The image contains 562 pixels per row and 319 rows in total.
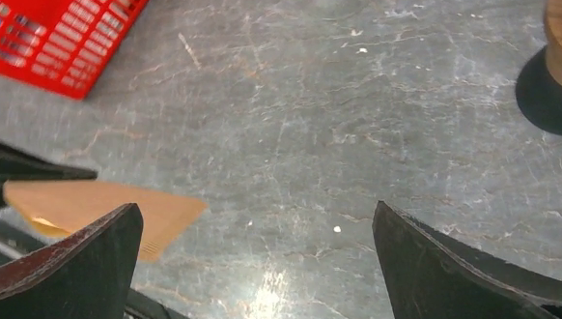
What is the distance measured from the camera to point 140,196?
9.60 inches

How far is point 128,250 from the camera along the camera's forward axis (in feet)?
0.433

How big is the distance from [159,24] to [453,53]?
1.276 ft

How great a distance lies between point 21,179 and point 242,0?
40.2 cm

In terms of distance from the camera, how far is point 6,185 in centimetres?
21.8

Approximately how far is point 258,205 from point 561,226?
29.1cm

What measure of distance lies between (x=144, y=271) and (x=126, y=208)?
40.1 centimetres

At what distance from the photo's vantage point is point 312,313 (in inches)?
16.71

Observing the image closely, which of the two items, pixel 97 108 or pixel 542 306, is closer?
pixel 542 306

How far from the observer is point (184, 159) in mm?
518

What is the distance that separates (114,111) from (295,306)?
1.185 ft

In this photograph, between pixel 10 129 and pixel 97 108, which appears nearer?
pixel 97 108

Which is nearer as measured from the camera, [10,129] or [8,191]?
[8,191]

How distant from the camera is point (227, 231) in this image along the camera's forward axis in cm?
47.6

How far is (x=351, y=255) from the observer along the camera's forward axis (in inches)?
16.82

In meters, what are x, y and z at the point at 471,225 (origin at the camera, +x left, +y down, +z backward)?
(-0.180, 0.063, -0.400)

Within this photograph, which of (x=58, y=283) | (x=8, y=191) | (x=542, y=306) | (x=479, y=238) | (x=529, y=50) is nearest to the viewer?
(x=542, y=306)

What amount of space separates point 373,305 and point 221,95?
0.989 feet

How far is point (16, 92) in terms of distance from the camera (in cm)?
64.9

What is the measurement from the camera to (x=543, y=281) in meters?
0.081

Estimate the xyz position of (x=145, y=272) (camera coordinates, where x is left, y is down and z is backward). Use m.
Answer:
(0.166, 0.137, -0.497)

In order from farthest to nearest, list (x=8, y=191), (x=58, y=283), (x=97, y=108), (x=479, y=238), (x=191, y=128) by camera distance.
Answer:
(x=97, y=108), (x=191, y=128), (x=479, y=238), (x=8, y=191), (x=58, y=283)

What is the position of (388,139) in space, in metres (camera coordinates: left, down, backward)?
(-0.113, -0.021, -0.445)
